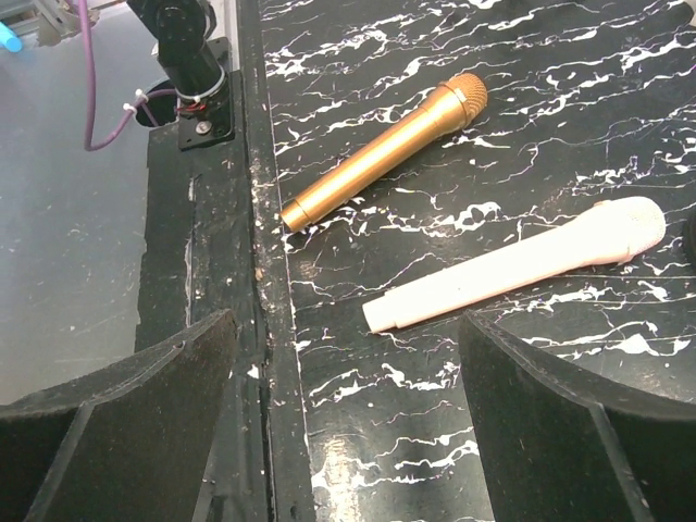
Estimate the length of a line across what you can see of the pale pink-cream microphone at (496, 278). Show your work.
Actual size ≈ 23.2 cm
Edge pixels: (371, 329), (661, 213)
Size in pixels = √((661 - 371)² + (329 - 213)²) = 312 px
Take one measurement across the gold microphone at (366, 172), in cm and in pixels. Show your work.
Actual size ≈ 23.0 cm
Edge pixels: (292, 230), (482, 83)
Size in pixels = √((482 - 292)² + (230 - 83)²) = 240 px
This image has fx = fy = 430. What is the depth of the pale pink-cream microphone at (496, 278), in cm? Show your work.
Depth = focal length · actual size / size in pixels = 430 · 23.2 / 312 = 32.0 cm
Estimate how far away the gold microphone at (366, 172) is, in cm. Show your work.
Depth = focal length · actual size / size in pixels = 430 · 23.0 / 240 = 41.2 cm
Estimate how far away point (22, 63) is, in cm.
69.2
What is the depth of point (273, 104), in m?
0.514
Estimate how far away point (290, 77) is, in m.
0.531
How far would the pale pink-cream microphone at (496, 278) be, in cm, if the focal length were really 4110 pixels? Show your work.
Depth = focal length · actual size / size in pixels = 4110 · 23.2 / 312 = 305.6 cm
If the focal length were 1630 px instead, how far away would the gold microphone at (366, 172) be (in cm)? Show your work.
Depth = focal length · actual size / size in pixels = 1630 · 23.0 / 240 = 156.2 cm
